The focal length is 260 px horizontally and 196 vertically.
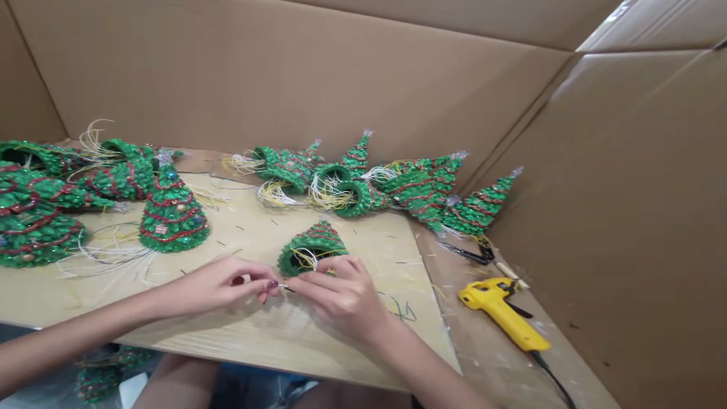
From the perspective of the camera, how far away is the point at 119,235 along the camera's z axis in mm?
312

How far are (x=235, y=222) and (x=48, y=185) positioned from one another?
0.950 feet

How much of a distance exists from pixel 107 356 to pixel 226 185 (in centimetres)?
91.5

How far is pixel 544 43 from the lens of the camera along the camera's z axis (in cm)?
60.4

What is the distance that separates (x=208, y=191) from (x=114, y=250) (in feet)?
0.736

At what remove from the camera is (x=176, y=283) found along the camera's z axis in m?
0.204

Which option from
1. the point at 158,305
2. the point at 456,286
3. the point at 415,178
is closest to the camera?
the point at 158,305

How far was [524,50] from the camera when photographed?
61.4 cm

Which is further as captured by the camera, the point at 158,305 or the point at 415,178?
the point at 415,178

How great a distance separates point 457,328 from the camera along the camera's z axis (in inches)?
15.81

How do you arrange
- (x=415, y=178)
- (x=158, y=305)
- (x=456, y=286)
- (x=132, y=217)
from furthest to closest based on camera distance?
(x=415, y=178) > (x=456, y=286) > (x=132, y=217) > (x=158, y=305)

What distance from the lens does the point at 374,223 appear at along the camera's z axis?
1.896ft

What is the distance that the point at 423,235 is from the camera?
23.43 inches

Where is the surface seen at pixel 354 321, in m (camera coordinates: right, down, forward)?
(-0.010, 0.146, 0.249)

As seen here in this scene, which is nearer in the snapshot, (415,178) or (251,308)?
(251,308)

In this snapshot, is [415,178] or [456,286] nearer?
[456,286]

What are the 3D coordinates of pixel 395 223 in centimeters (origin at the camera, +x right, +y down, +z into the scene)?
(6.5, 5.4, 60.8)

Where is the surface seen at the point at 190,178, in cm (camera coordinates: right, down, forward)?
(-38.4, -7.9, 50.3)

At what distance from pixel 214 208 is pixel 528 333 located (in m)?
0.533

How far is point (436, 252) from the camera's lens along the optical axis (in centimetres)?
54.9

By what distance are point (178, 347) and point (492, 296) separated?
1.410ft

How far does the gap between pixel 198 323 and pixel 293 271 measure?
141mm

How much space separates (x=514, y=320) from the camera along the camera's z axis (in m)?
0.416
